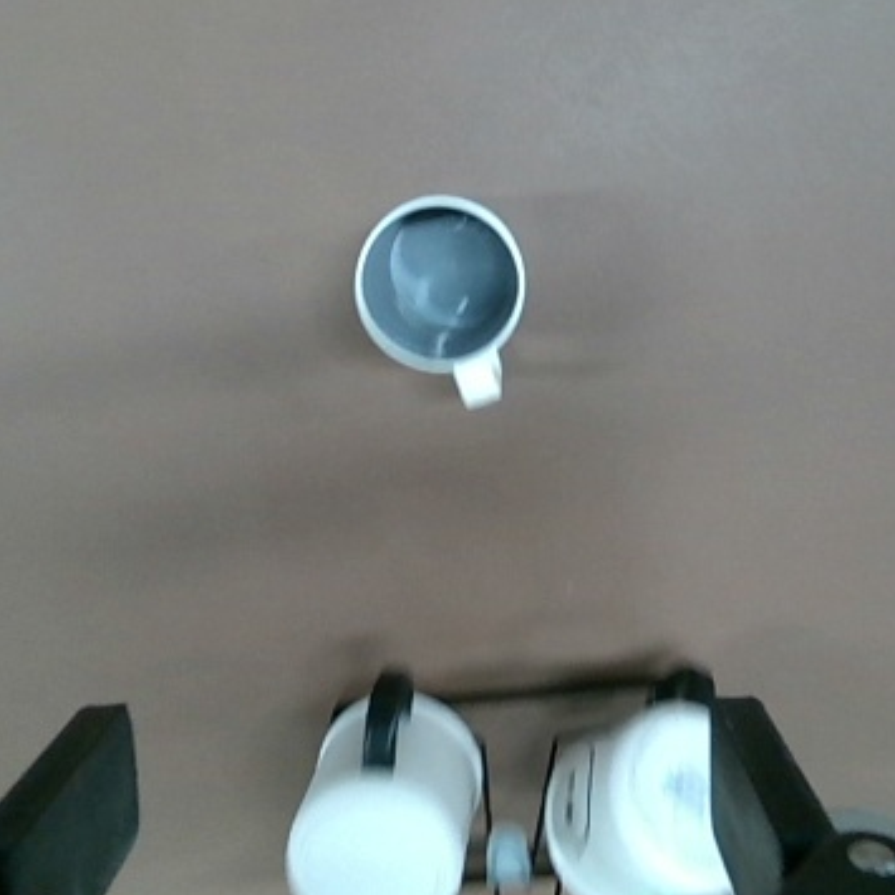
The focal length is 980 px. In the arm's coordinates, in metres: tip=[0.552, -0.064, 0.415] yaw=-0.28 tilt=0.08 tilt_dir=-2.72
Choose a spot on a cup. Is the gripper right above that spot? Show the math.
Cup: at (376, 843)
Going straight down, the gripper lands at: (507, 346)
Offset right in the image ≈ -0.058 m
Offset up in the image ≈ -0.215 m
Image right, in the arm's axes = (cos(yaw), sin(yaw)) = (cos(-0.28), sin(-0.28)) = (0.961, -0.276)
Image up, in the arm's axes = (-sin(yaw), cos(yaw)) = (0.276, 0.961)
Move = offset right · image right + offset up · image up = -0.058 · (0.961, -0.276) + (-0.215) · (0.276, 0.961) = (-0.115, -0.191) m
Goal = tip + move = (0.552, -0.064) + (-0.115, -0.191) = (0.437, -0.255) m
Distance to move = √((-0.115)² + (-0.191)²) = 0.223 m
Lined up (within 0.02 m)? 0.223 ≥ 0.02, so no
